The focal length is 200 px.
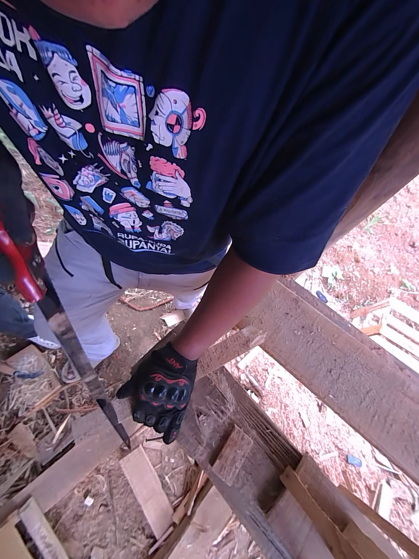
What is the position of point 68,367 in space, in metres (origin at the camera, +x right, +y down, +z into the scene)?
(-0.692, 0.432, 0.979)

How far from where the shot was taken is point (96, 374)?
101.2 centimetres

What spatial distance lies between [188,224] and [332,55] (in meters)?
0.185

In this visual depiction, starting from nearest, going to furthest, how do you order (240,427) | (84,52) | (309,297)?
(84,52) → (240,427) → (309,297)

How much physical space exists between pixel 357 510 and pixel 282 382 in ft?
2.482

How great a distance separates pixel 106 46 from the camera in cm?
13.7

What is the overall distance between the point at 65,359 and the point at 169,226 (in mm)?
1115

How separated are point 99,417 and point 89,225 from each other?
1.161 feet

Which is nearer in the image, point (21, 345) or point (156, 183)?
point (156, 183)

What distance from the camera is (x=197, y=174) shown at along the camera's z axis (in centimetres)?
18.8

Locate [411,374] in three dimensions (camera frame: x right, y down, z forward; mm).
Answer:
(472, 222, 465)

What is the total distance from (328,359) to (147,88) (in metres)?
0.552

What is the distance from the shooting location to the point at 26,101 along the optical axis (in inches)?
6.93

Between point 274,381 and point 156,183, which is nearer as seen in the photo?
point 156,183

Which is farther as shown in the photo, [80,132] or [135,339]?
[135,339]

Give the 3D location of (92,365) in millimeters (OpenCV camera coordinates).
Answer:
(-598, 442, 1019)

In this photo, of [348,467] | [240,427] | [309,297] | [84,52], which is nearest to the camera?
[84,52]

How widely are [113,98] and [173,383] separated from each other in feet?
1.277

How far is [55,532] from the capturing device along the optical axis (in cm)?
76.2

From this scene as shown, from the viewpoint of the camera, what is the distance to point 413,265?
2053 millimetres

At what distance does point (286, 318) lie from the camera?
49.3 cm

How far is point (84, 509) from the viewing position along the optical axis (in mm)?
803

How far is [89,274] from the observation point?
0.519 metres
